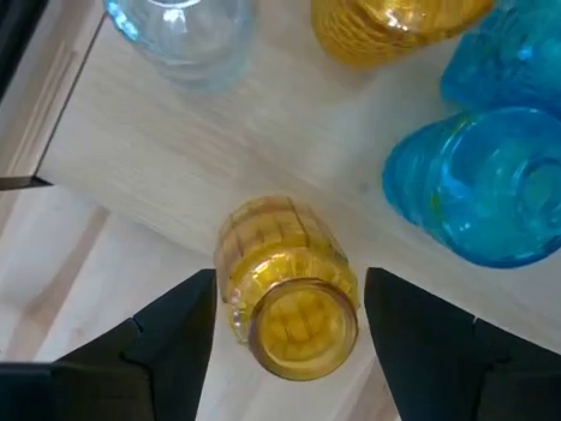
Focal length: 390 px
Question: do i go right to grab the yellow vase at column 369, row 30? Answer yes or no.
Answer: yes

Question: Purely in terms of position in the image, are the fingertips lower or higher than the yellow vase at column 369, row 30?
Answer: lower

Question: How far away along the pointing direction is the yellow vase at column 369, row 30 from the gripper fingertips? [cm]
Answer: approx. 8.0 centimetres

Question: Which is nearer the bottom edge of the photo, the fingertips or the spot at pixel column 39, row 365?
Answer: the spot at pixel column 39, row 365

